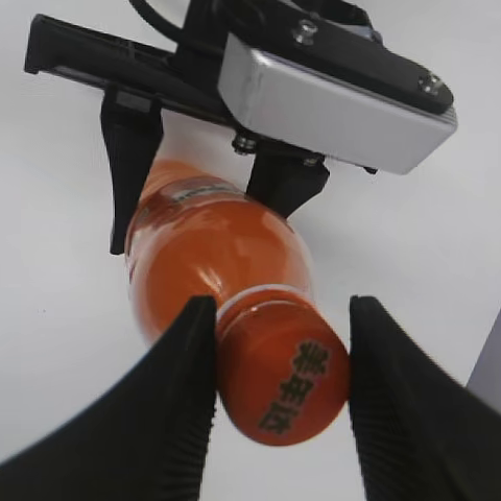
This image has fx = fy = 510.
- Looking through the back of a transparency of this image, is the bottle located at 200,239 on the right or left of the orange cap located at 282,360?
- Right
- If the bottle located at 200,239 and the orange cap located at 282,360 exchange spots in this image, where does the orange cap located at 282,360 sit relative to the bottle located at 200,239, right or left?
- Left
